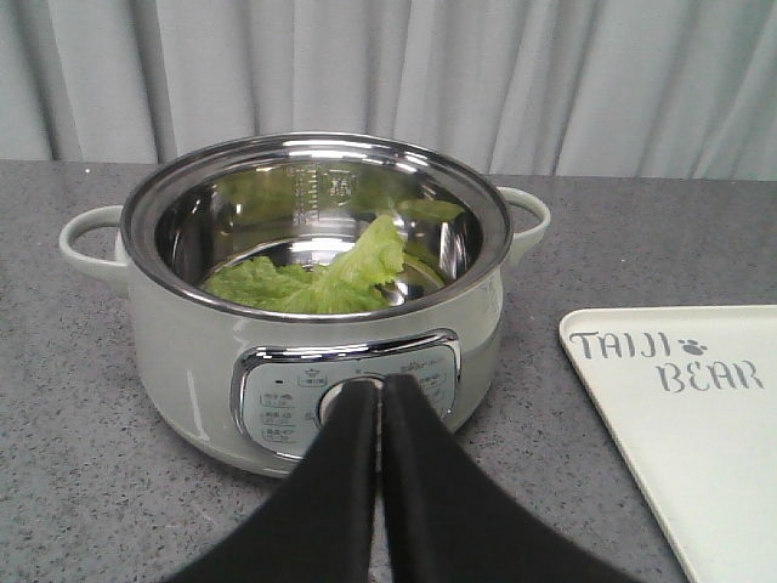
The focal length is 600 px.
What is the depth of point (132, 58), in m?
0.671
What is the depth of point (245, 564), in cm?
6.1
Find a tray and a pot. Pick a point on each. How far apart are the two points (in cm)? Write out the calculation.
Tray: at (681, 379), depth ≈ 44.7 cm
Pot: at (244, 379), depth ≈ 29.4 cm
Difference across the image ≈ 29.2 cm
Depth difference = 44.7 - 29.4 = 15.3 cm
Distance = √(difference across the image² + depth difference²) = √(29.2² + 15.3²) = 33.0 cm
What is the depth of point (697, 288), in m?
0.559
